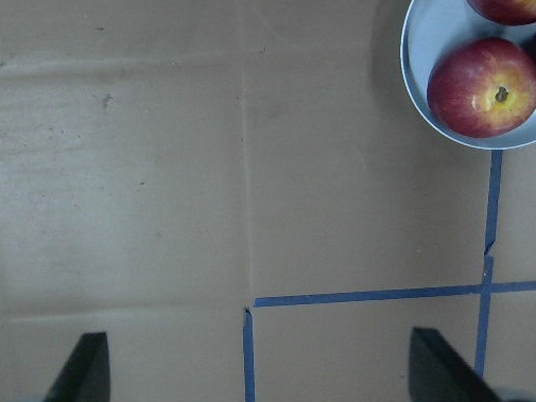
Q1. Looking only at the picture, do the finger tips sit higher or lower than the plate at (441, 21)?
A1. Lower

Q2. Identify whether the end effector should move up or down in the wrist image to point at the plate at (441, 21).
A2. up

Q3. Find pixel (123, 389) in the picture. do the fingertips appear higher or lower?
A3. Higher

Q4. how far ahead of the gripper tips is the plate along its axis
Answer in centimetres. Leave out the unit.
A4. 27.8

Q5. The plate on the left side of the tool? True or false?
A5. False

